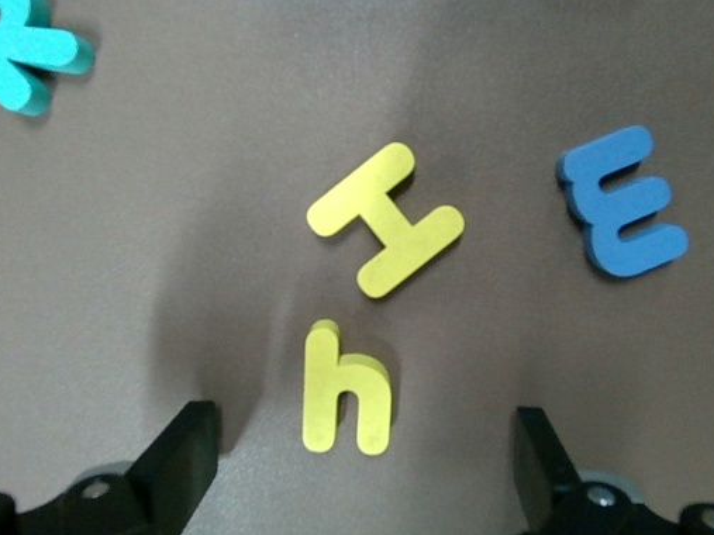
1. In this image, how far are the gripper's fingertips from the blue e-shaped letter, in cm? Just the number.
9.7
